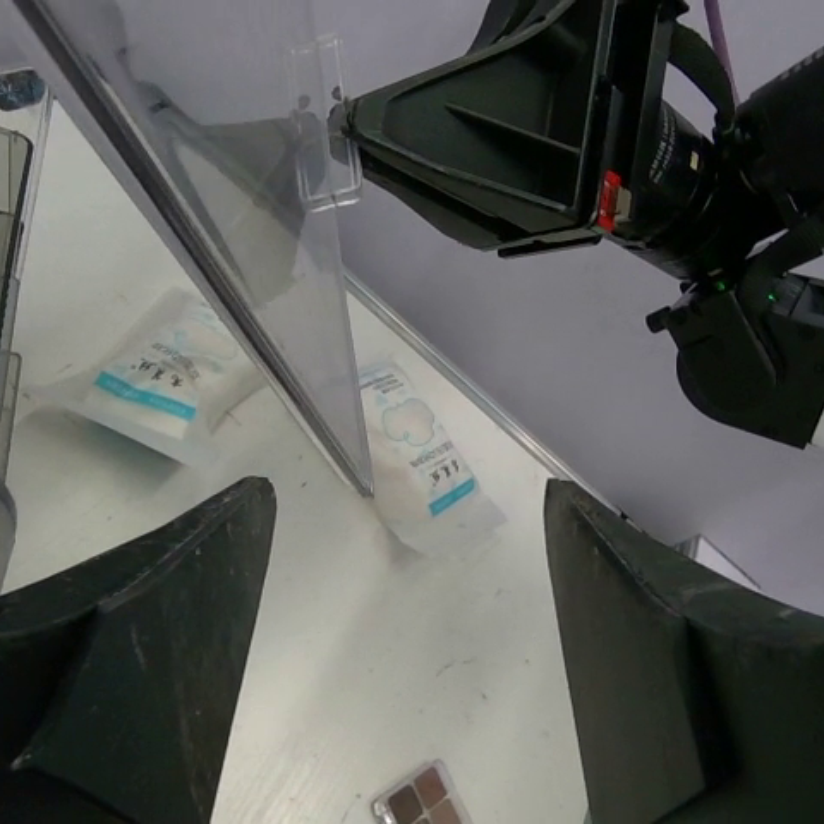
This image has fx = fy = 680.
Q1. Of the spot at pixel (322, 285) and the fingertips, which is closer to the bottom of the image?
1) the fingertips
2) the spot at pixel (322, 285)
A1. 1)

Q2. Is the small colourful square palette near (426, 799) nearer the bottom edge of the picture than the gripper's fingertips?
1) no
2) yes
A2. 2)

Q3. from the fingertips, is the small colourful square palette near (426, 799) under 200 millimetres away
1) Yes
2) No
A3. 2)

